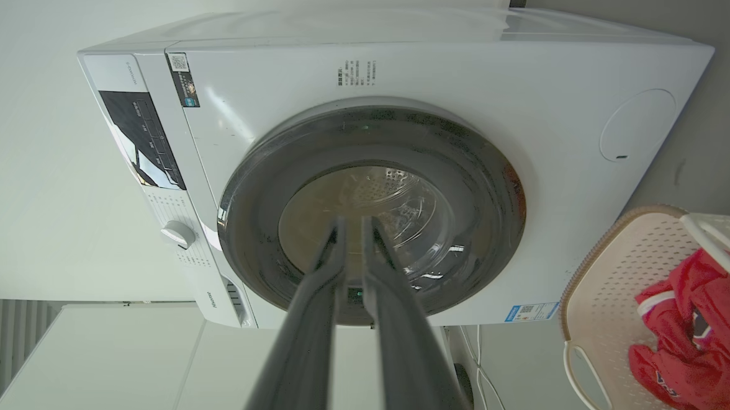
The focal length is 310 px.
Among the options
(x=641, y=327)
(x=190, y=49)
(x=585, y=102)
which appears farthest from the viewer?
(x=641, y=327)

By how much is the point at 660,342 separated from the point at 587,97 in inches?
14.20

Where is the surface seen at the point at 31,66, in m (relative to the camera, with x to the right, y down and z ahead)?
(-0.967, -0.406, 0.802)

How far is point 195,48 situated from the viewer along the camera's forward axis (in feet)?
1.134

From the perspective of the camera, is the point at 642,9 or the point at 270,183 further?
the point at 642,9

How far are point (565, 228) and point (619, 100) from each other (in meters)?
0.232

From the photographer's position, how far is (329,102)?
0.391 meters

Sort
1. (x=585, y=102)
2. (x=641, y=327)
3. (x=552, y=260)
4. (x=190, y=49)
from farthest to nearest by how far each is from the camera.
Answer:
(x=552, y=260), (x=641, y=327), (x=585, y=102), (x=190, y=49)

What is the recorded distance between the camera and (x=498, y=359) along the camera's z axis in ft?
3.571

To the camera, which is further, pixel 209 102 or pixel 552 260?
pixel 552 260

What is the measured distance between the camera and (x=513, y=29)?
450 millimetres

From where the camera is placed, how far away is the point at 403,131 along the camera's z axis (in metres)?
0.372

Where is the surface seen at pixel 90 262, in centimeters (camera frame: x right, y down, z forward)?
(-119.8, 25.2, 125.1)

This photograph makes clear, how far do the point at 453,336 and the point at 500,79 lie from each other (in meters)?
1.427

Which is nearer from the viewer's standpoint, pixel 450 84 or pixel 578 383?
pixel 450 84

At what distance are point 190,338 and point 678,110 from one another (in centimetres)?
162.2

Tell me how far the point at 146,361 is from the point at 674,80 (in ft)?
5.637

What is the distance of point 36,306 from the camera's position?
4.576 ft

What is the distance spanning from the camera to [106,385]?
43.00 inches

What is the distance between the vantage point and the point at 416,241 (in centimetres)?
62.3

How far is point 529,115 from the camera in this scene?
42.6cm

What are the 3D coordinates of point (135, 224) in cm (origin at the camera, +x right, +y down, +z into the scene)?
(-90.8, 7.8, 115.2)

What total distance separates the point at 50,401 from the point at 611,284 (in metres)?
1.782
